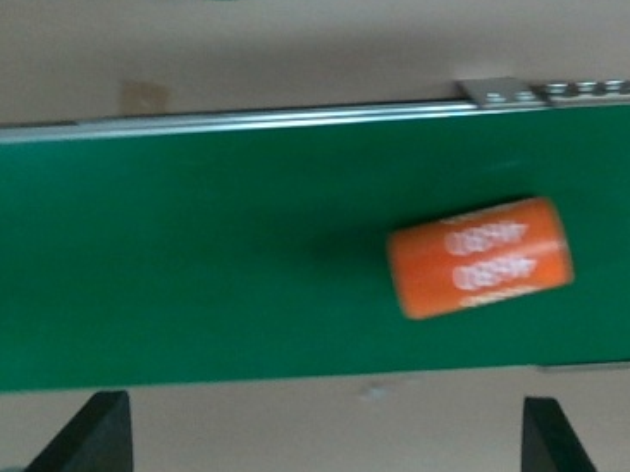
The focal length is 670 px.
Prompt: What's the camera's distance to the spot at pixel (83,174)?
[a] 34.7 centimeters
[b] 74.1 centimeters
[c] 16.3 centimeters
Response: a

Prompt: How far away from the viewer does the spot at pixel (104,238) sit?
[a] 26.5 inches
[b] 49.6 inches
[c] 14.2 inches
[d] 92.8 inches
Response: c

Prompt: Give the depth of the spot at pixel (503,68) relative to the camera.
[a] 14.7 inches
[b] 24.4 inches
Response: a

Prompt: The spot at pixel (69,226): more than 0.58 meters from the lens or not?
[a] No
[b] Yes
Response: a

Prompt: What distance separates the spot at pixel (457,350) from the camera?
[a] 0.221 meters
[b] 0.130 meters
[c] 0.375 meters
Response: c

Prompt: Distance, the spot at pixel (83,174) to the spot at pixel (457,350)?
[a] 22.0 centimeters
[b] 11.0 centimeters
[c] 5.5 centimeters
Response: a

